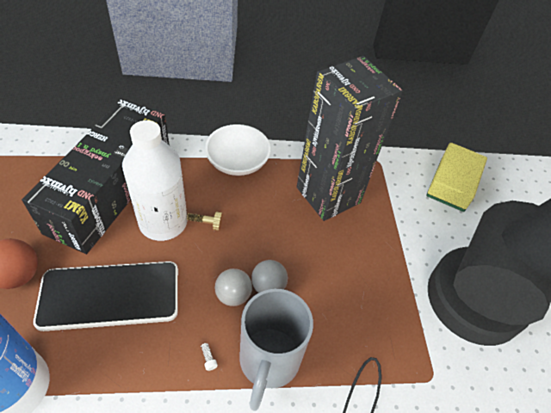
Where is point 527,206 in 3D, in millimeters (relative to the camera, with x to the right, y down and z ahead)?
(268, 0, 499)

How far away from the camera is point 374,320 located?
55.6 centimetres

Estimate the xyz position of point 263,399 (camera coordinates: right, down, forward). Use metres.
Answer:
(-0.012, 0.203, 0.493)

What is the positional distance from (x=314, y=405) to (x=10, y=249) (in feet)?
1.210

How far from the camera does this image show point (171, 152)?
520mm

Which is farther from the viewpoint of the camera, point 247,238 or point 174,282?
point 247,238

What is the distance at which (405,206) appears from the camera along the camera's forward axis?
2.178ft

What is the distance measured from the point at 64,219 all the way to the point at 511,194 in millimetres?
609

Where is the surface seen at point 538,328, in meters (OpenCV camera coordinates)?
(0.318, 0.147, 0.567)

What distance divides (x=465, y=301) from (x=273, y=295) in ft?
0.710

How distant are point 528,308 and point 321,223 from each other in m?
0.265

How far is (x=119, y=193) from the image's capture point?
596 millimetres

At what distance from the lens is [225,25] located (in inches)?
78.87

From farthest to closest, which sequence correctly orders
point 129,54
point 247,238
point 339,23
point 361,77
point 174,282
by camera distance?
point 339,23
point 129,54
point 247,238
point 174,282
point 361,77

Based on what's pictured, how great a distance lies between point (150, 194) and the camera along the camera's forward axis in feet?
1.712

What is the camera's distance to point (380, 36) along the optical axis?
2.365 meters

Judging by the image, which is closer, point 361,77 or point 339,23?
point 361,77

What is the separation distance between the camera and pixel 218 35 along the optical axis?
6.704 ft

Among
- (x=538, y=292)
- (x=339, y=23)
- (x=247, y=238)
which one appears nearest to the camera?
(x=538, y=292)

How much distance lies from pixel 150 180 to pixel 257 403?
9.95 inches

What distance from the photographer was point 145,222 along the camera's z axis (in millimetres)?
571

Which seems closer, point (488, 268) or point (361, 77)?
point (488, 268)

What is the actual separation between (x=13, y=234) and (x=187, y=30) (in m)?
1.643
